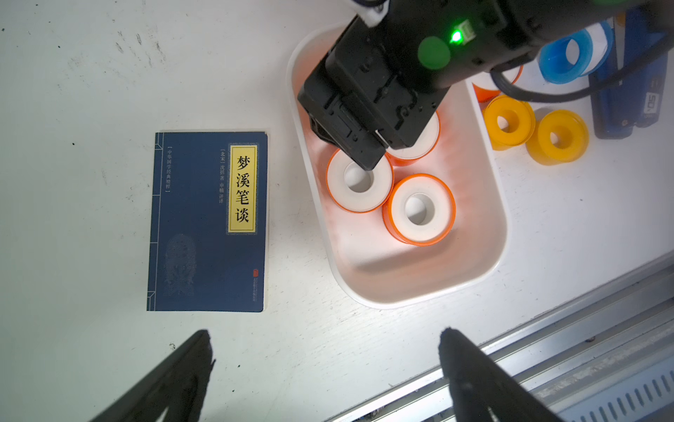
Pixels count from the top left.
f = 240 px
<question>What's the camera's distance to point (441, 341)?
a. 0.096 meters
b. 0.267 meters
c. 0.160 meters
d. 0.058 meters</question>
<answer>a.</answer>
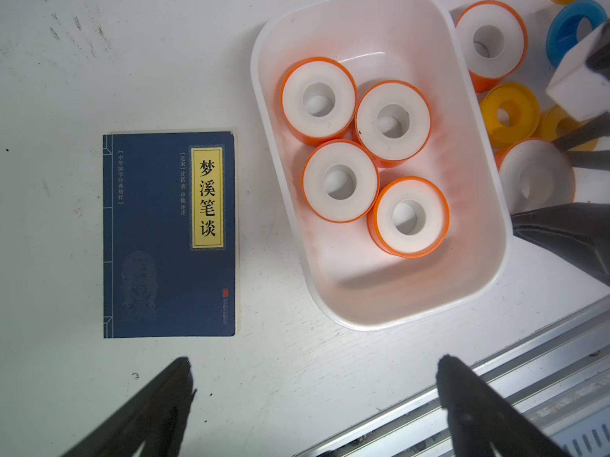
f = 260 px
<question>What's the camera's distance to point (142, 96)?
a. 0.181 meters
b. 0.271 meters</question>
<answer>b.</answer>
